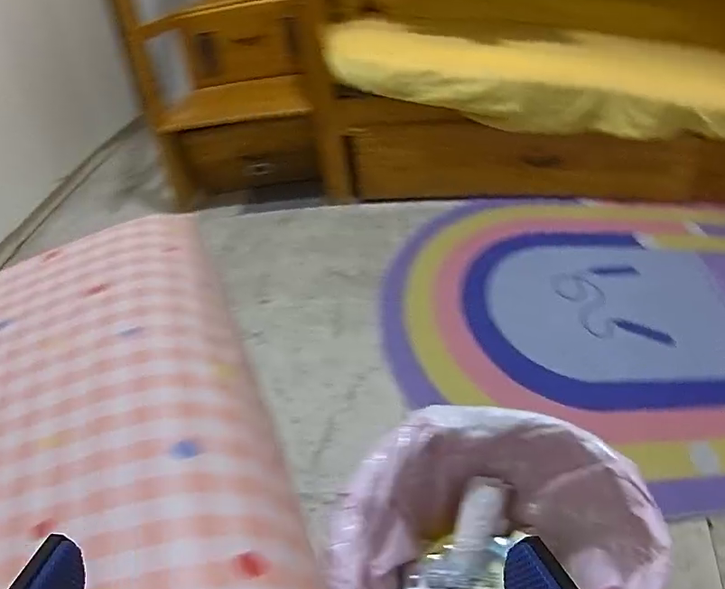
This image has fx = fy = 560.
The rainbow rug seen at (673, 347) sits 926 millimetres from the camera.
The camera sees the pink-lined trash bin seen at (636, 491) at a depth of 407 millimetres.
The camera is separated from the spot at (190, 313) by 435 millimetres.
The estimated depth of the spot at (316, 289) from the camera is 1166 millimetres.
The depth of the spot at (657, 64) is 1384 millimetres.
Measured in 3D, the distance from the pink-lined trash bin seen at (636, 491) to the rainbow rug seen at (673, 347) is 631 millimetres.
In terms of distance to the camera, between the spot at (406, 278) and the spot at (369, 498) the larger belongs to the spot at (406, 278).
